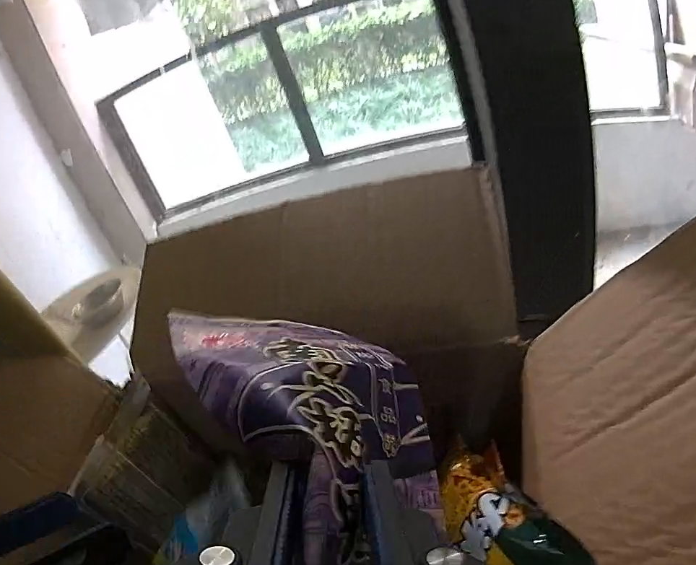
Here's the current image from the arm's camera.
**Question:** Let me know the depth of the purple snack bag near column 293, row 390. I need it in centimetres. No need to be exact. Answer in a sentence.
**Answer:** Relative to the camera, the purple snack bag near column 293, row 390 sits at a depth of 12 cm.

**Question:** Can you tell how far the point at column 136, row 335 is from the camera (centimetres)? No need to be exact. Answer in a sentence.
**Answer:** The distance between the lens and the point at column 136, row 335 is 30 cm.

**Question:** what is distance of the open cardboard box near column 336, row 259 to the camera
I need it in centimetres. No need to be exact. Answer in a sentence.
**Answer:** From where the picture was taken, the open cardboard box near column 336, row 259 is about 27 cm away.

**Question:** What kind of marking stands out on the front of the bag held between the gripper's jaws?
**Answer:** Large stylised characters with pale outlines

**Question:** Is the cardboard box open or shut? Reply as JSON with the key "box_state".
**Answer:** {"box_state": "open"}

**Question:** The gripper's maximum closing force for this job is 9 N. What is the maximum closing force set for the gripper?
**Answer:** 9 N

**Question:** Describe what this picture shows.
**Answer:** A gripper holds a purple bag over a cardboard box with other packaged items in it, and there is a window with greenery outside behind it.

